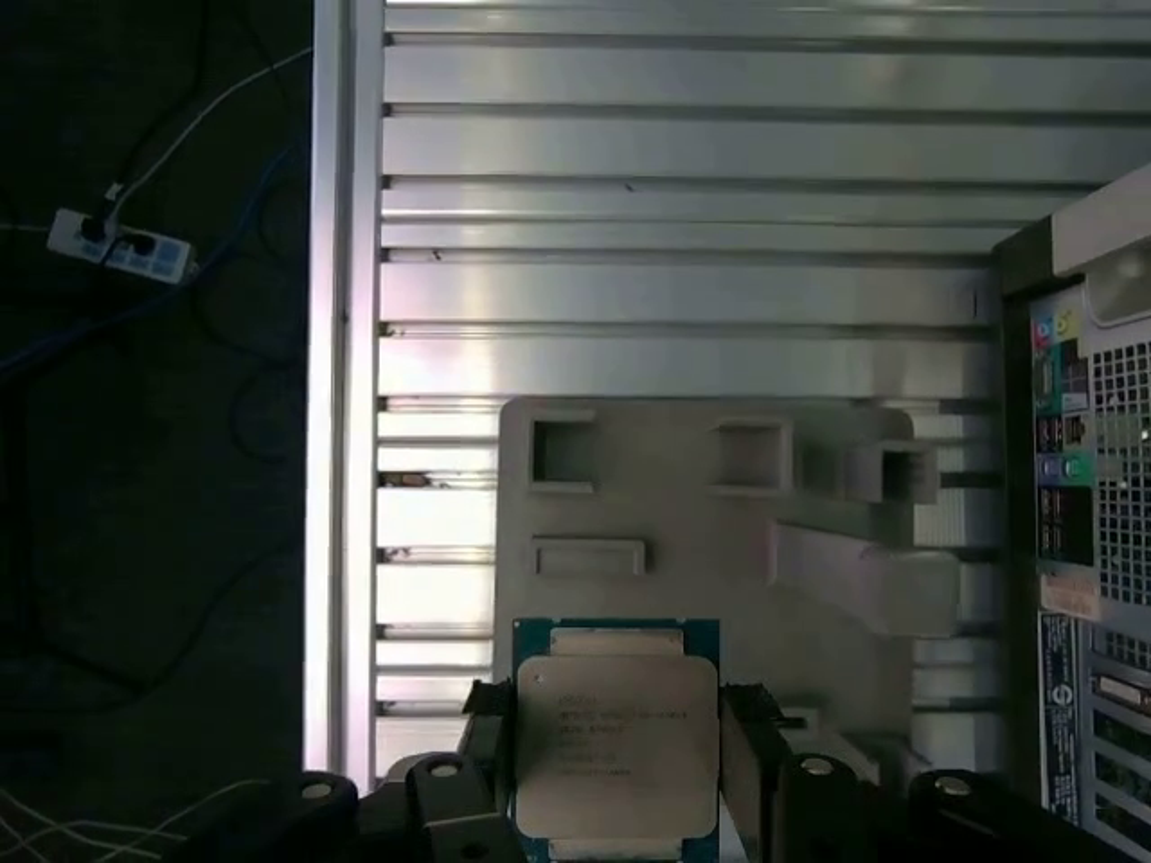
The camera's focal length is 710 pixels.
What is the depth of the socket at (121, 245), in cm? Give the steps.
True size ≈ 7.2 cm
Opposite edges: (116, 268), (127, 226)
Size in the image = sqrt((127 - 116)^2 + (268 - 226)^2) = 43 px
Depth = focal length * true size / size in the image = 710 * 7.2 / 43 = 118.9 cm
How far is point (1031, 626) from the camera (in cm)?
35.7
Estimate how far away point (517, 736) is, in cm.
14.5
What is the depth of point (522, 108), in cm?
38.2
